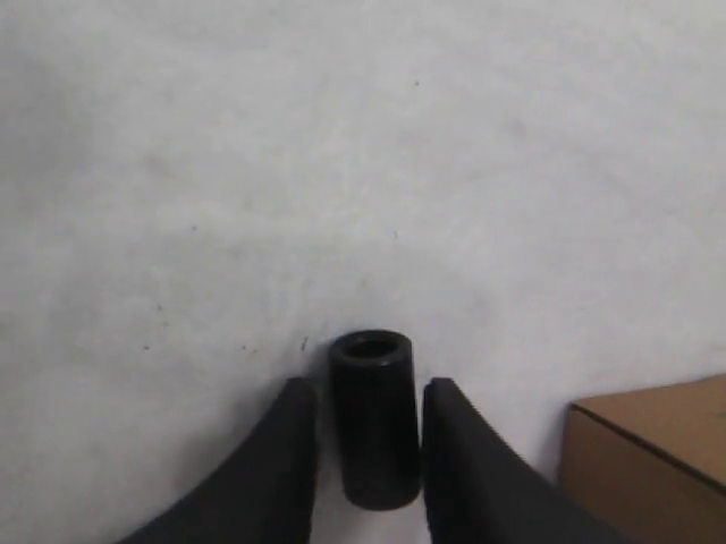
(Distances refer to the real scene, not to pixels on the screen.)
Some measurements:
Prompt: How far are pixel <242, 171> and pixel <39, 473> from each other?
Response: It comes to 6.6 cm.

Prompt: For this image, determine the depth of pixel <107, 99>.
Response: 9.2 cm from the camera.

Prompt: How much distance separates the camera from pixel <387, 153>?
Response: Pixel <387, 153> sits about 11.4 cm away.

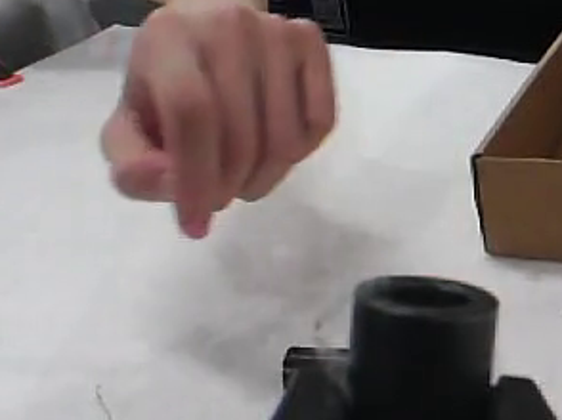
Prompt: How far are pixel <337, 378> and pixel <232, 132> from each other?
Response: It comes to 23.6 cm.

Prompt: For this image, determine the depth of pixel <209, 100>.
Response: 33.7 cm from the camera.

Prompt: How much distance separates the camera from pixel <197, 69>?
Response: Pixel <197, 69> sits about 34.1 cm away.

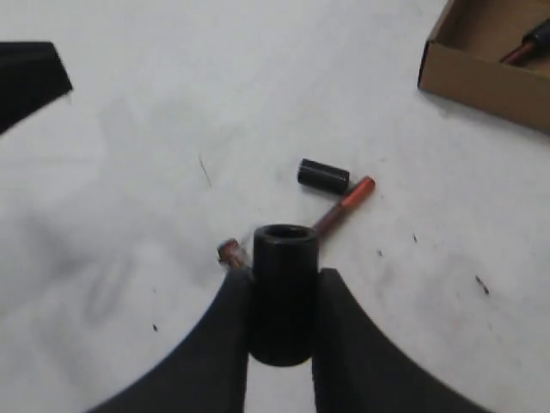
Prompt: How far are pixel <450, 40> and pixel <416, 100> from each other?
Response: It comes to 5.5 cm.

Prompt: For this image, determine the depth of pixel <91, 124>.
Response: 34.7 cm from the camera.

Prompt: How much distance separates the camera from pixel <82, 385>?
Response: Pixel <82, 385> sits about 27.0 cm away.

